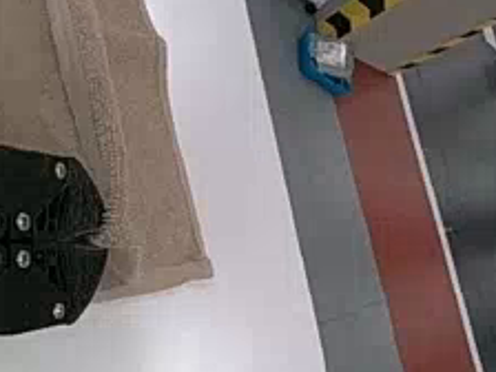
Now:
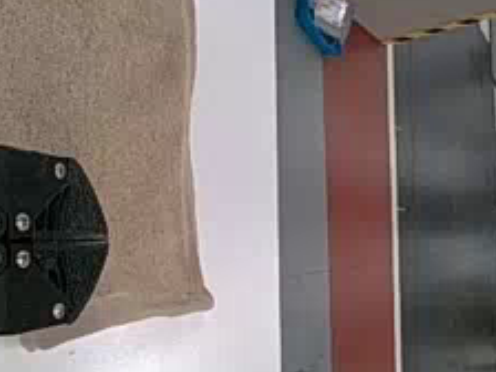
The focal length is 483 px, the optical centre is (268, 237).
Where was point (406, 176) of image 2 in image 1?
[446, 197]
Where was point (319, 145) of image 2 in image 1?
[349, 181]
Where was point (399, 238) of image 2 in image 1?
[453, 259]
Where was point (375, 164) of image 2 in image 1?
[410, 190]
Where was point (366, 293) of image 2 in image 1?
[431, 319]
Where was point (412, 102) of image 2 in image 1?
[434, 124]
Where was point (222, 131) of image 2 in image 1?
[218, 143]
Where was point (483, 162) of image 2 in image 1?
out of view
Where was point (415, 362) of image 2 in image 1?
out of view
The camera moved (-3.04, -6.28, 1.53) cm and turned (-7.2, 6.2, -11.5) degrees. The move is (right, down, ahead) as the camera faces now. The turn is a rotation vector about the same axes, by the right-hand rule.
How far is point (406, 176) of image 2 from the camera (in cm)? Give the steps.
In image 1: (446, 197)
Lens distortion: small
With the camera's turn undone = (446, 197) rotated by (7.2, -6.2, 11.5) degrees = (401, 168)
Shift in y = 168 - 176 = -8 px, too small to triangulate
Depth by eye ≈ 319.3 cm
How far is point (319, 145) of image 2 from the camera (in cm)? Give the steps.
In image 1: (349, 181)
Lens distortion: small
With the camera's turn undone = (349, 181) rotated by (7.2, -6.2, 11.5) degrees = (313, 132)
Shift in y = 132 - 145 = -13 px
Pixels from centre = 132 - 237 = -105 px
Depth = (focal length * move down - pixels from centre * move ahead) / shift = (483 * (-6.28) - (-105) * 1.53) / (-13) = (-3033.24 - (-160.65)) / (-13) = -2872.59 / (-13) = 221.0 cm
